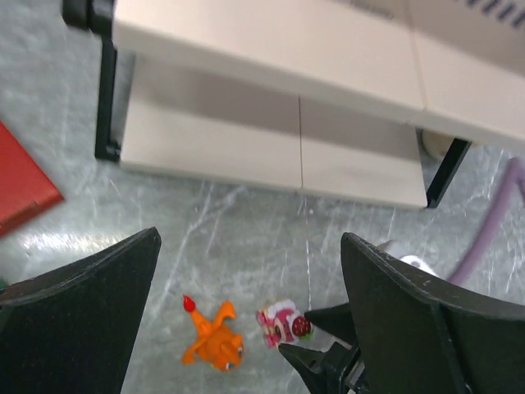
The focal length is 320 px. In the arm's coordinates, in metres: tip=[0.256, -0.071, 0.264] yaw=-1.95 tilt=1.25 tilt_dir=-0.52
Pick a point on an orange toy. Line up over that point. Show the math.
Orange toy: pixel (219, 346)
Where the gripper would land: (172, 281)
Offset right in the picture ≈ 0.045 m
Offset up in the picture ≈ -0.066 m
Picture right, in the arm's axes = (cos(yaw), sin(yaw)) = (cos(-1.95), sin(-1.95)) = (-0.370, -0.929)
Picture up, in the arm's axes = (-sin(yaw), cos(yaw)) = (0.929, -0.370)
Move = offset right · picture right + offset up · picture up = 0.045 · (-0.370, -0.929) + (-0.066) · (0.929, -0.370) = (-0.078, -0.017) m
Goal = tip + move = (0.256, -0.071) + (-0.078, -0.017) = (0.178, -0.088) m
Distance to move = √((-0.078)² + (-0.017)²) = 0.080 m
Lined up before moving (within 0.02 m)? 0.080 ≥ 0.02, so no
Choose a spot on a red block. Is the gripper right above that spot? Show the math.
Red block: pixel (28, 193)
Where the gripper would land: (172, 281)
Offset right in the picture ≈ -0.152 m
Offset up in the picture ≈ 0.074 m
Picture right, in the arm's axes = (cos(yaw), sin(yaw)) = (cos(-1.95), sin(-1.95)) = (-0.370, -0.929)
Picture up, in the arm's axes = (-sin(yaw), cos(yaw)) = (0.929, -0.370)
Move = offset right · picture right + offset up · picture up = -0.152 · (-0.370, -0.929) + 0.074 · (0.929, -0.370) = (0.125, 0.114) m
Goal = tip + move = (0.256, -0.071) + (0.125, 0.114) = (0.381, 0.043) m
Distance to move = √(0.125² + 0.114²) = 0.169 m
Lined up (within 0.02 m)? 0.169 ≥ 0.02, so no
